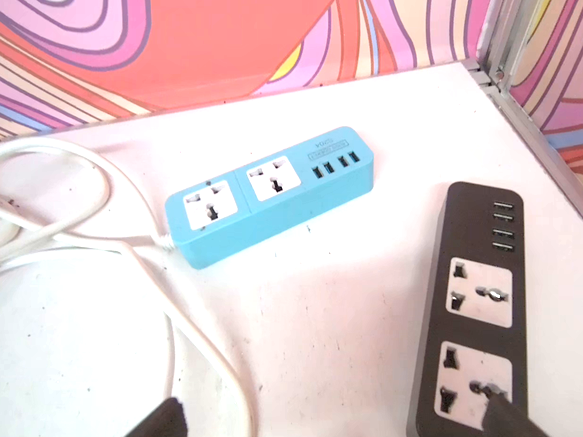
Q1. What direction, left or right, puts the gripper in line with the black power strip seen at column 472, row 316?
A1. right

